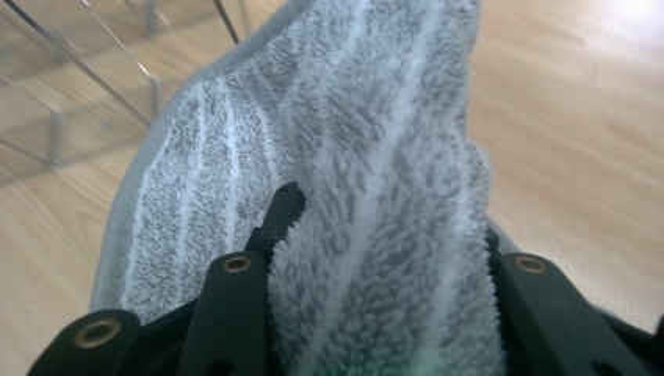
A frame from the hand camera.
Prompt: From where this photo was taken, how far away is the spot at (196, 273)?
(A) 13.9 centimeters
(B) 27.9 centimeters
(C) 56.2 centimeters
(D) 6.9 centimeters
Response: (A) 13.9 centimeters

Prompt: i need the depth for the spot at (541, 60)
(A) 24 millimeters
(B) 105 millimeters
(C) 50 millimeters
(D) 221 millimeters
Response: (D) 221 millimeters

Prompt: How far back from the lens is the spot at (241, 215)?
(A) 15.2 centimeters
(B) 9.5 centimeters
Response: (A) 15.2 centimeters

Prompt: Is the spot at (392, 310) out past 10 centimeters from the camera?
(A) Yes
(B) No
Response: (B) No

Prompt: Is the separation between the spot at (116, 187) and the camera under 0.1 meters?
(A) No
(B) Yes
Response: (A) No

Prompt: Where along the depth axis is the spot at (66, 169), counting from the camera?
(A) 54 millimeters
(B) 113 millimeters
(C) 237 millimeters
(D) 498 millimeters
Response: (C) 237 millimeters

